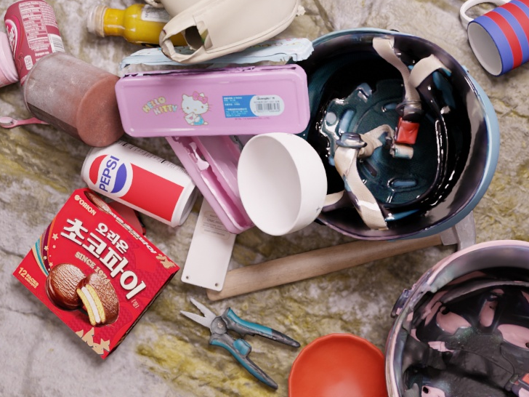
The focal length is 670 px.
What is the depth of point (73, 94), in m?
0.759
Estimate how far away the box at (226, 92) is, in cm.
74.7
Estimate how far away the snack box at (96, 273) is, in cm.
80.3
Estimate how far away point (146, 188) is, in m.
0.776
